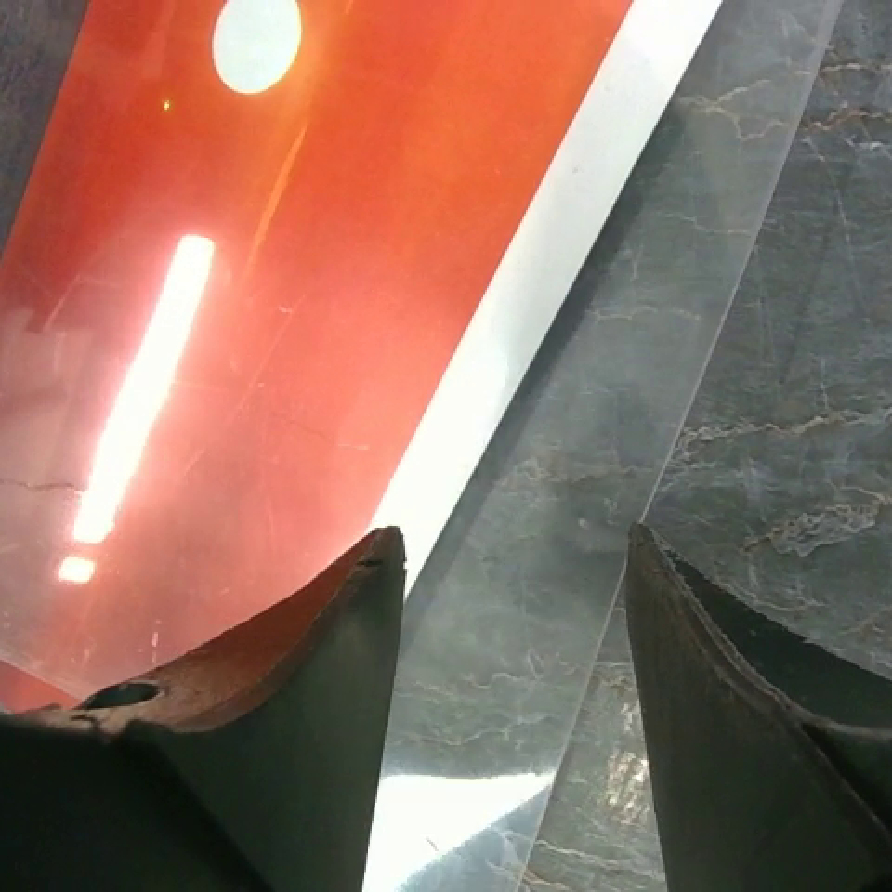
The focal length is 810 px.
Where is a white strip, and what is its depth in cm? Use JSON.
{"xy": [649, 56], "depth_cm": 16.3}
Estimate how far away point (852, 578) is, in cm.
16.6
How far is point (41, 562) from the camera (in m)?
0.224
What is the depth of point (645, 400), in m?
0.175
